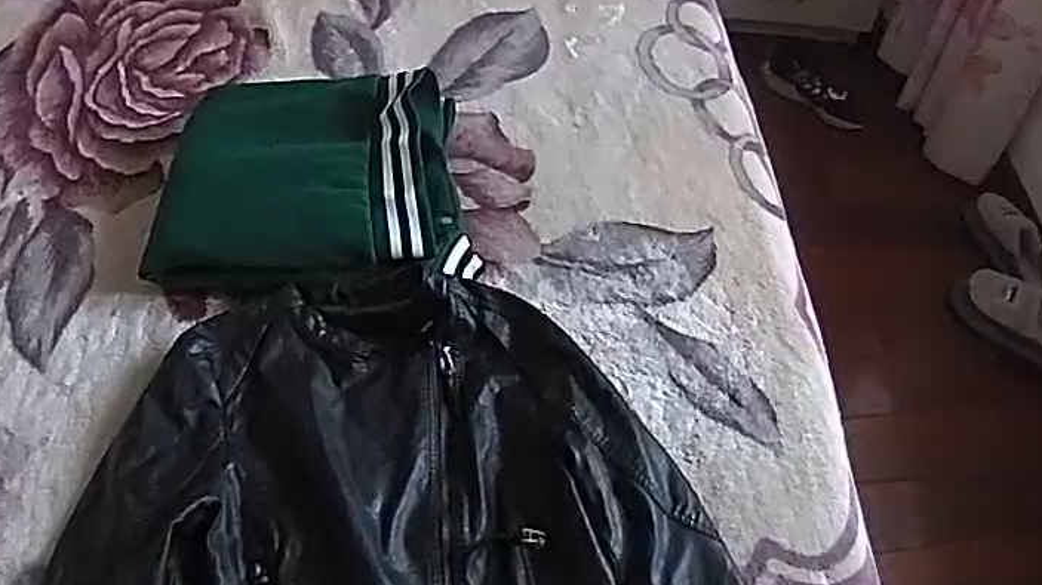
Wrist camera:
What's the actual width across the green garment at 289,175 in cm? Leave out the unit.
30.1
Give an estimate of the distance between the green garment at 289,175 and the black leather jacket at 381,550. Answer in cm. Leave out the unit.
39.1
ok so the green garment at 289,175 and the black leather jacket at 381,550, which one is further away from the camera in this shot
green garment
